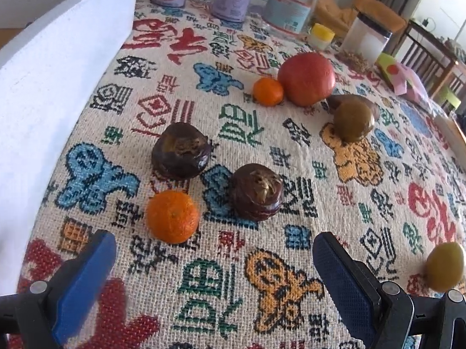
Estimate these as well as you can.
(1) Before the grasp: does the small orange at x=172, y=216 fit within a 70 mm grip aperture?
Solution: Yes.
(2) need distance the small orange at x=172, y=216 to the big red-orange fruit at x=305, y=75
(Unit: millimeters)
Solution: About 208 mm apart.
